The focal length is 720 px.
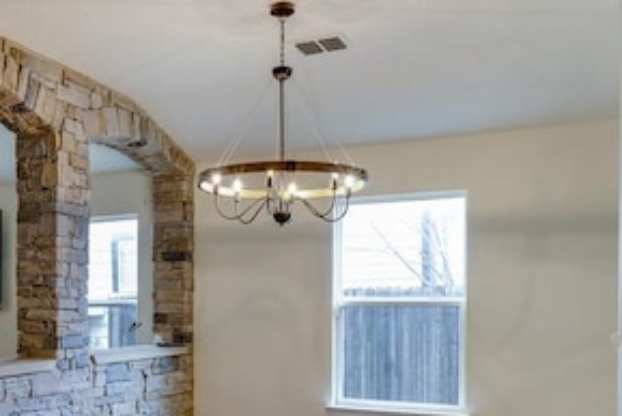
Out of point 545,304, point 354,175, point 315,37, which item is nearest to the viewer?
point 354,175

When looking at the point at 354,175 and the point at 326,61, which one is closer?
the point at 354,175

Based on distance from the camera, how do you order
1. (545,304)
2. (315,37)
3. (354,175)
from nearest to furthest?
(354,175) → (315,37) → (545,304)

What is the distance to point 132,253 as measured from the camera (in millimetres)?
5968

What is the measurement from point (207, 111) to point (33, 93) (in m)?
1.31

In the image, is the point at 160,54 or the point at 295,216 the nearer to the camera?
the point at 160,54

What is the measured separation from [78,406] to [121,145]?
1809 millimetres

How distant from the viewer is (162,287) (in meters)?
5.46

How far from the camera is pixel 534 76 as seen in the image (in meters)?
4.39

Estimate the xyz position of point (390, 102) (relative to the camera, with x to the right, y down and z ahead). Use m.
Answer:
(0.46, -0.62, 4.67)

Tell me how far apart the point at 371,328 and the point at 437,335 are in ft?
1.47

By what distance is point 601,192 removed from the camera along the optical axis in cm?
479

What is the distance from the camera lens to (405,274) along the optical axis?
514 centimetres

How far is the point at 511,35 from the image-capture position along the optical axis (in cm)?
401

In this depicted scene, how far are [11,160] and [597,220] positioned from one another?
435 cm

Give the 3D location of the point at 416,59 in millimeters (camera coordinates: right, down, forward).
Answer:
(546, -787, 4225)

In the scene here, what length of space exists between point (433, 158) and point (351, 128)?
586 mm

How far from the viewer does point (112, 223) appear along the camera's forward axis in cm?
604

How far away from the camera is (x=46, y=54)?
4011mm

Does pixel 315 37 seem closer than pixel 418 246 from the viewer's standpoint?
Yes

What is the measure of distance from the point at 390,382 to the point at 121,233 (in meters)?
2.55

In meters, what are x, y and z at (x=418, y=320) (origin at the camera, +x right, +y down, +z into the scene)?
(0.72, 0.77, 5.07)

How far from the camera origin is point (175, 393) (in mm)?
5204
